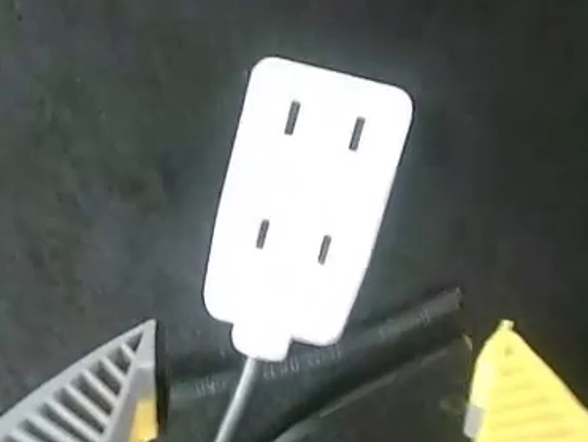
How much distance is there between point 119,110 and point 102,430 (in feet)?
0.233

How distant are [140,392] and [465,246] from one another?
0.080 meters

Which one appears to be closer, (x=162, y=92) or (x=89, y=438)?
(x=89, y=438)

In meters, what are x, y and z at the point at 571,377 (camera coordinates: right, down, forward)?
(0.060, 0.034, 0.166)

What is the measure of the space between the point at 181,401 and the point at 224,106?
0.065m

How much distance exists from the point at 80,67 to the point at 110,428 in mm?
78

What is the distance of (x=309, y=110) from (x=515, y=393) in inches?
2.36

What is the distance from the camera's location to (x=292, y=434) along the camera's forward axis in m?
0.162

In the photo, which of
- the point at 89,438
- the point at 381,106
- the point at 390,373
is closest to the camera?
the point at 89,438

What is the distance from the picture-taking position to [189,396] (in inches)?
6.23

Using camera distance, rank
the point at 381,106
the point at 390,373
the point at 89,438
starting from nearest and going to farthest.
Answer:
the point at 89,438
the point at 381,106
the point at 390,373

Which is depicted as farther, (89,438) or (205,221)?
(205,221)

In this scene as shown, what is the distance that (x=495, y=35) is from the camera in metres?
0.150

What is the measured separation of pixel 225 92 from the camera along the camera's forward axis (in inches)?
5.79

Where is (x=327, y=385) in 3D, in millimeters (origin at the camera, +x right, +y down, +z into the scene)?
(7, 36, 161)

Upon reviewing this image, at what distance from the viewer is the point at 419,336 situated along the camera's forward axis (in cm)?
16.1

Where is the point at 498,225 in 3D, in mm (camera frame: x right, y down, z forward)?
(42, 1, 158)

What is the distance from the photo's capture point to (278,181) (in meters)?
0.140

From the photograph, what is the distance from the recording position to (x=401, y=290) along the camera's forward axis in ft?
0.519

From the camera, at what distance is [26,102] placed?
0.143m

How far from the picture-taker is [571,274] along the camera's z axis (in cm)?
16.1
